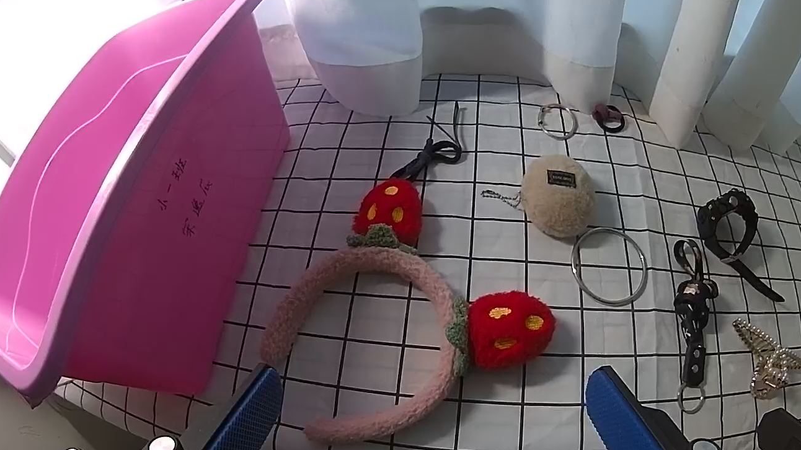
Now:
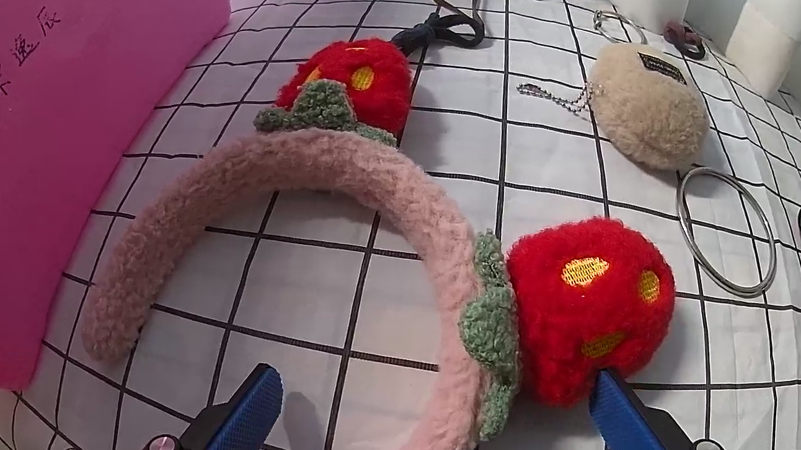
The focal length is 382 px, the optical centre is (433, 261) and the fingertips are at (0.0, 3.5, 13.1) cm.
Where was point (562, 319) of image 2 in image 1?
[488, 332]
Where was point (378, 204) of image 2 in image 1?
[411, 280]
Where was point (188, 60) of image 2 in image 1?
[272, 173]
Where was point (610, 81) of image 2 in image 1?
[528, 193]
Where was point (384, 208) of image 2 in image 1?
[413, 282]
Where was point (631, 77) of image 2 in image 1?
[539, 191]
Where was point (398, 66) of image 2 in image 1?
[415, 203]
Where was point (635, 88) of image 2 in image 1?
[541, 198]
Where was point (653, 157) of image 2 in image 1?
[555, 233]
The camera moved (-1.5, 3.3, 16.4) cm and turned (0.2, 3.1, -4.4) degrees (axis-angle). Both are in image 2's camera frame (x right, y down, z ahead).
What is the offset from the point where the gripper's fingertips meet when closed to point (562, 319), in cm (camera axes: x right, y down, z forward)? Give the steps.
Match in image 1: (488, 332)
Lens distortion: small
Without the rotation = (488, 332) rotated by (-0.2, -3.1, 4.4) degrees = (461, 336)
Shift in x = 461 - 562 = -101 px
Pixels from centre = 461 - 433 = 28 px
Depth = (focal length × move right - pixels from centre × move ahead) / shift = (382 × (-1.5) - 28 × 16.4) / (-101) = (-573 - 459.2) / (-101) = -1032.2 / (-101) = 10.2 cm
Right of the camera ≈ 3.6 cm
Down from the camera ≈ 1.6 cm
Offset = (right, down, depth) - fingertips = (3.6, 1.6, 10.2) - (0.0, 3.5, 13.1) = (3.6, -1.9, -2.9) cm
Between the fingers? no
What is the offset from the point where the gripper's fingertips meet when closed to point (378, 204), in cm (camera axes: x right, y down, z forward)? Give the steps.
Match in image 1: (411, 280)
Lens distortion: small
Without the rotation = (411, 280) rotated by (-0.2, -3.1, 4.4) degrees = (389, 279)
Shift in y = 279 - 204 = 75 px
Pixels from centre = 279 - 261 = 18 px
Depth = (focal length × move down - pixels from centre × move ahead) / shift = (382 × 3.3 - 18 × 16.4) / 75 = (1260.6 - 295.2) / 75 = 965.4 / 75 = 12.9 cm
Right of the camera = (x - centre x) × depth / focal length = (378 - 433) × 12.9 / 382 = -1.9 cm
Down from the camera = (y - centre y) × depth / focal length = (204 - 261) × 12.9 / 382 = -1.9 cm
Offset = (right, down, depth) - fingertips = (-1.9, -1.9, 12.9) - (0.0, 3.5, 13.1) = (-1.9, -5.4, -0.2) cm
Between the fingers? no
